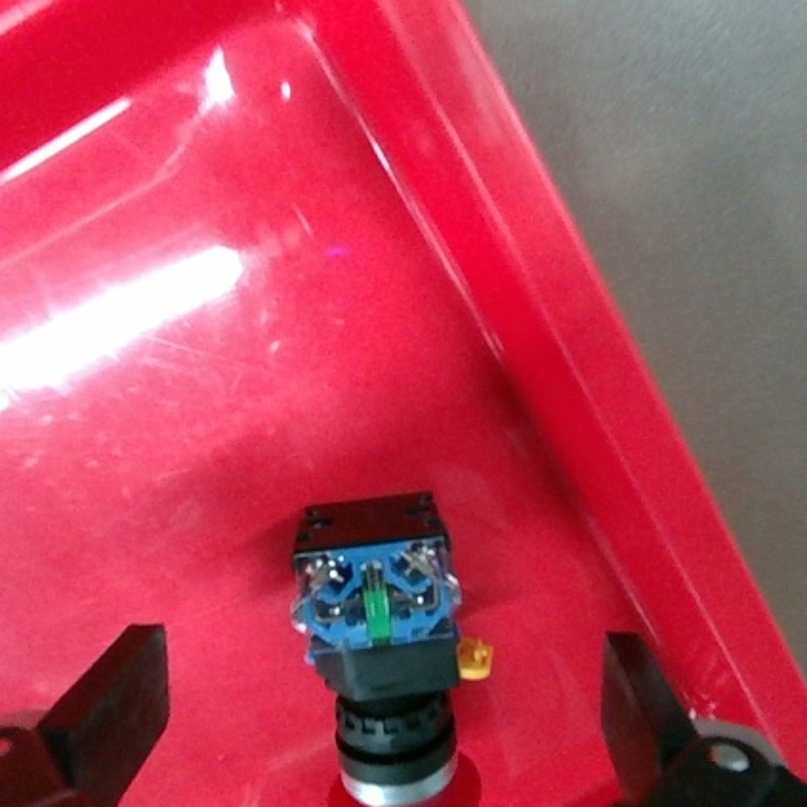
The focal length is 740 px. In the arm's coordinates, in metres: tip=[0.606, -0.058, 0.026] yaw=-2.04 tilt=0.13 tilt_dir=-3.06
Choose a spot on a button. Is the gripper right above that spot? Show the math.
Button: at (376, 640)
Where the gripper would land: (387, 675)
Offset right in the picture ~ -0.001 m
Offset up in the picture ~ 0.009 m
Picture right, in the arm's axes = (cos(yaw), sin(yaw)) = (cos(-2.04), sin(-2.04)) = (-0.452, -0.892)
Picture up, in the arm's axes = (-sin(yaw), cos(yaw)) = (0.892, -0.452)
Move = offset right * picture right + offset up * picture up = -0.001 * (-0.452, -0.892) + 0.009 * (0.892, -0.452) = (0.008, -0.003) m
New position = tip + move = (0.606, -0.058) + (0.008, -0.003) = (0.614, -0.061) m
Distance to move = sqrt(0.008**2 + (-0.003)**2) = 0.009 m
Lined up (within 0.02 m)? 0.009 < 0.02, so yes
